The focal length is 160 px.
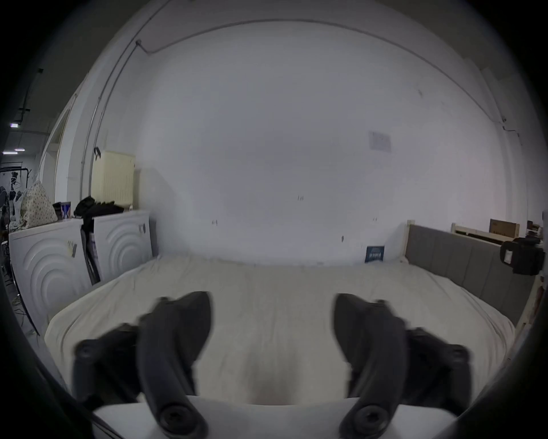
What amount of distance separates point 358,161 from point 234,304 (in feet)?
3.592

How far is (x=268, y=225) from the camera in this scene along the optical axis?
40.99 inches

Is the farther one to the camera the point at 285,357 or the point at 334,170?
the point at 334,170

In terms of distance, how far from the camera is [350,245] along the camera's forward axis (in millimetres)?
1015

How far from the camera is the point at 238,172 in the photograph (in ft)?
3.295

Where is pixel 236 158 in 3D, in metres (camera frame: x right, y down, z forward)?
(-0.249, -0.403, 0.992)

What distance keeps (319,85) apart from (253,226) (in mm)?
1139

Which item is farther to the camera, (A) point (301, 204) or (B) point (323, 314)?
(A) point (301, 204)

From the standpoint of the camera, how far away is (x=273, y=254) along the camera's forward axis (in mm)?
1064

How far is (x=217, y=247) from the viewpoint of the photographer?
1068 mm

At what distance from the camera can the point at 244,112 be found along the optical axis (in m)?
0.950

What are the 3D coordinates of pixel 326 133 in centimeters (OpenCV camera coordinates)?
(34.2, -56.7, 93.7)

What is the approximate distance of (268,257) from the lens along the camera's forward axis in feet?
3.509

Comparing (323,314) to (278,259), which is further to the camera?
(278,259)

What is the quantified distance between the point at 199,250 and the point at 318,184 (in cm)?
92.1

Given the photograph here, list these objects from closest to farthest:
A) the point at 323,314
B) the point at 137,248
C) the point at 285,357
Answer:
the point at 285,357, the point at 323,314, the point at 137,248

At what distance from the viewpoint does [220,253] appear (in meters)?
1.075

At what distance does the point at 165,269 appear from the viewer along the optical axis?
0.870 m

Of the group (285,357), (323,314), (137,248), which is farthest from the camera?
(137,248)

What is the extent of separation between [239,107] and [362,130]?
34.10 inches

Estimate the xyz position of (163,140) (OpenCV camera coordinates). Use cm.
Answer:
(-77.4, -55.7, 87.2)

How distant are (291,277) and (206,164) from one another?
0.888 m

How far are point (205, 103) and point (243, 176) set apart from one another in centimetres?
65.3
